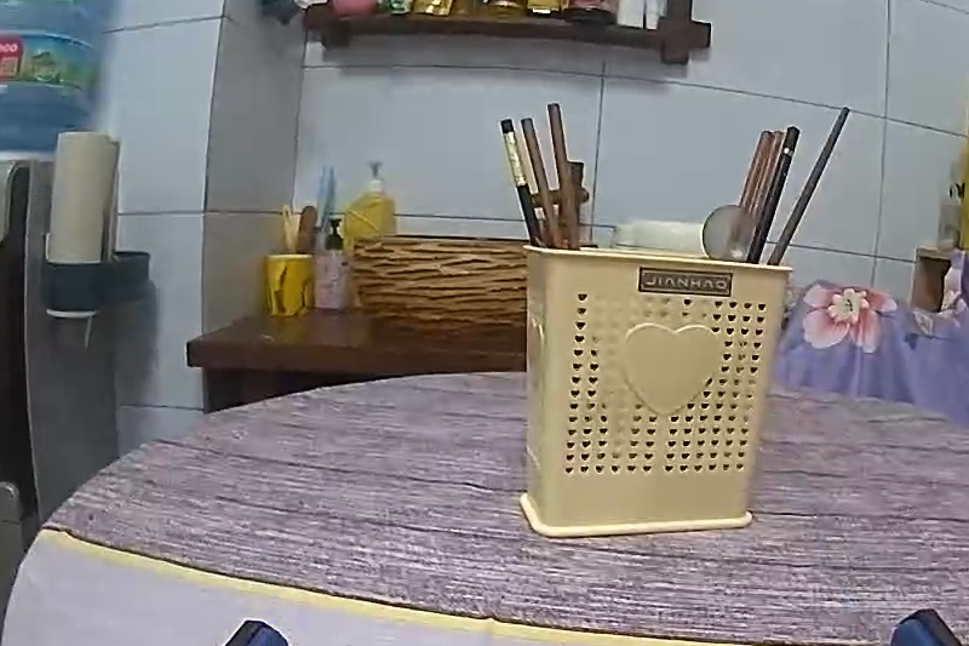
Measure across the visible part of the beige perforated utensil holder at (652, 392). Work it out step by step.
Actual span ≈ 13.4 cm
Edge pixels: (530, 391), (766, 401)
Span in the image = sqrt((766 - 530)^2 + (401 - 391)^2) = 236 px
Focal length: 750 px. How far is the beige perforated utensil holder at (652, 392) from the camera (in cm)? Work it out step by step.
Distance from the camera = focal length * actual span / span in the image = 750 * 13.4 / 236 = 42.6 cm
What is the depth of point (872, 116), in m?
1.378
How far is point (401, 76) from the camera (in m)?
1.299
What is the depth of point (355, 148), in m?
1.324
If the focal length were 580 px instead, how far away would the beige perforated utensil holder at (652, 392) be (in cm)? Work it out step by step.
Distance from the camera = focal length * actual span / span in the image = 580 * 13.4 / 236 = 32.9 cm
